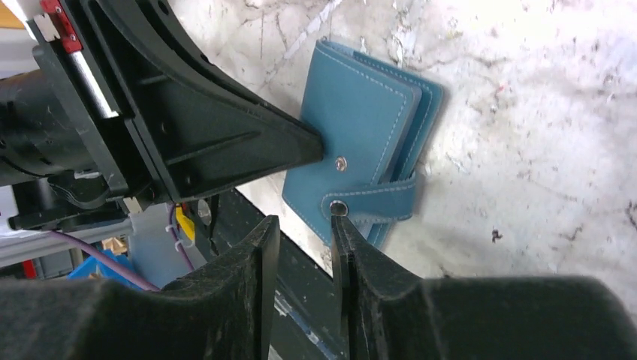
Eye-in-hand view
Quick one: the spot at pixel (280, 307) or the spot at pixel (95, 58), which is farther out from the camera? Answer in a sentence. That would be the spot at pixel (280, 307).
Which of the spot at pixel (307, 113) and the spot at pixel (570, 241) is the camera farther from? Answer in a sentence. The spot at pixel (307, 113) is more distant.
Range to the spot at pixel (354, 210)? Tell me briefly. Close to 168 mm.
How far does the camera sit from the spot at pixel (415, 148)? Answer in a sentence. That's 152 mm.
Guess how far the spot at pixel (116, 151) is from the lens. Answer in a sentence. The depth is 151 mm.
Please estimate how far the spot at pixel (415, 148) lies from the spot at pixel (354, 210). Tell me briefly. 44 mm or so.
